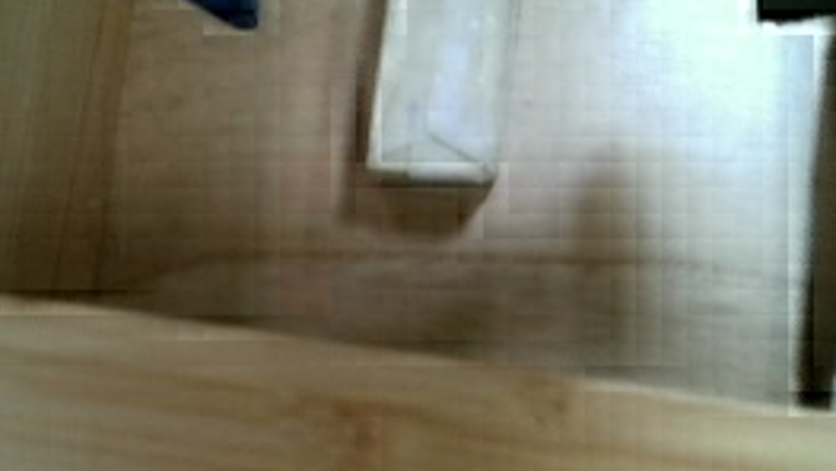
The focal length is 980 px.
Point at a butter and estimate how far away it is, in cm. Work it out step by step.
Location: (443, 42)
Edges: (383, 36), (503, 49)
Apparent span = sqrt((503 - 383)^2 + (49 - 36)^2) = 121 px
Real span: about 2.8 cm
Distance = focal length * real span / apparent span = 980 * 2.8 / 121 = 22.7 cm
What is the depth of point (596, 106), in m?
0.254
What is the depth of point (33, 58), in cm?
21.6
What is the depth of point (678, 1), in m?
0.253
